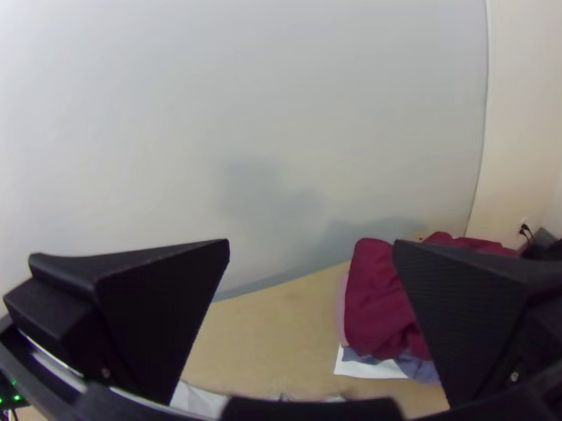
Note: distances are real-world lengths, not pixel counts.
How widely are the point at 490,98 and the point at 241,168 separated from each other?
2.048 feet

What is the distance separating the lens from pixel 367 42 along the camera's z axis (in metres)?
0.37

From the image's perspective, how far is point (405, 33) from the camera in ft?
1.20

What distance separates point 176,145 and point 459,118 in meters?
0.60

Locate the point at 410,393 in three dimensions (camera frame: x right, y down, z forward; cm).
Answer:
(17.5, 27.7, 29.0)

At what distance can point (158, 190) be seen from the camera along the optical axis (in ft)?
1.39

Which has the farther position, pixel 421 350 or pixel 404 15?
pixel 404 15

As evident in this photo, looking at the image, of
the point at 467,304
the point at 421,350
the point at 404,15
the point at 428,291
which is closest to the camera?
the point at 467,304

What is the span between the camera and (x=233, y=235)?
51.0 cm

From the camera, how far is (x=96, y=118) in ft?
1.08

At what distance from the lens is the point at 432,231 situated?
26.85 inches

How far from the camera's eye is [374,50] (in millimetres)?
375

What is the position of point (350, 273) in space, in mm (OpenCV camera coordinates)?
(90, 86, 345)

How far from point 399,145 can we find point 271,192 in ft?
0.90

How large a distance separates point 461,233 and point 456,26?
64.9cm

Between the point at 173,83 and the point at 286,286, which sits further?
the point at 286,286

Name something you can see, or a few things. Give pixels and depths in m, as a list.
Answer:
- maroon folded cloth [375, 305]: 0.281 m

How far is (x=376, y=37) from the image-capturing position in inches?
14.30
